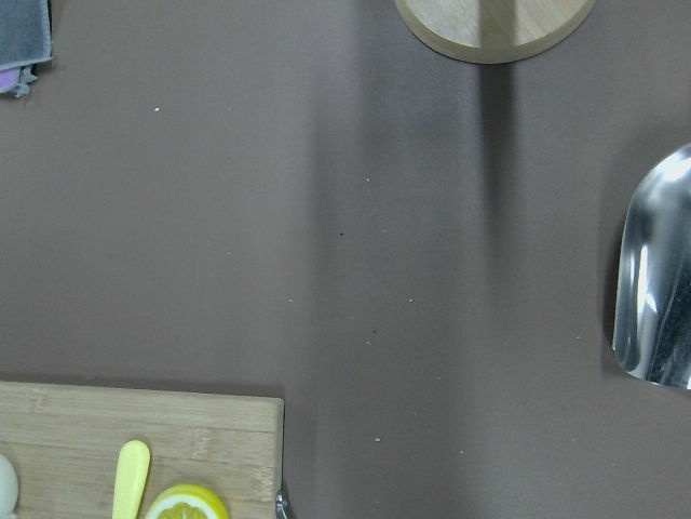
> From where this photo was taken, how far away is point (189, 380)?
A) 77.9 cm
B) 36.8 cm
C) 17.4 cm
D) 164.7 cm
B
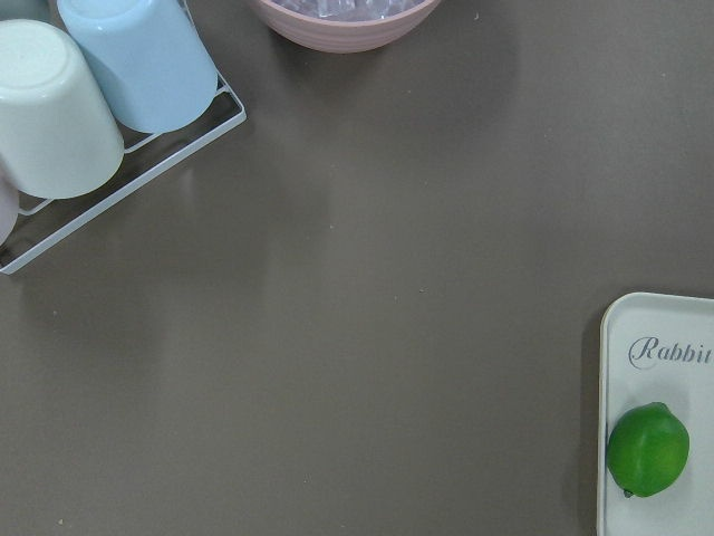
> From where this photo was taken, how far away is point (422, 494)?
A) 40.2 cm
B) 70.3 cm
A
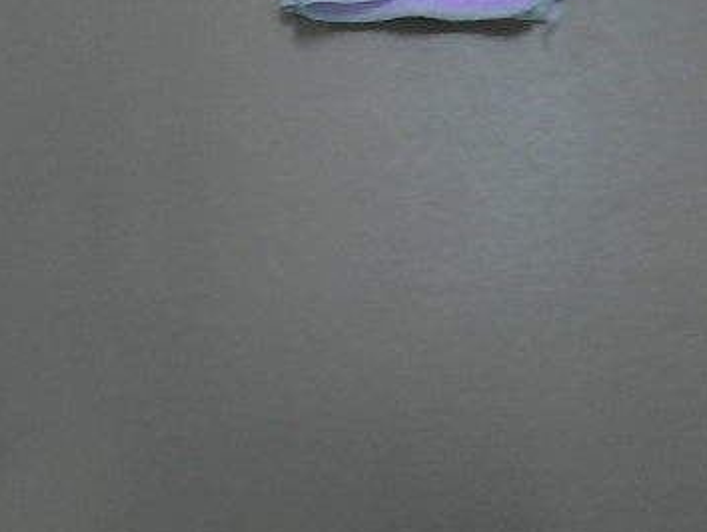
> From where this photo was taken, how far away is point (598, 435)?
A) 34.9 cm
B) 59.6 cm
A
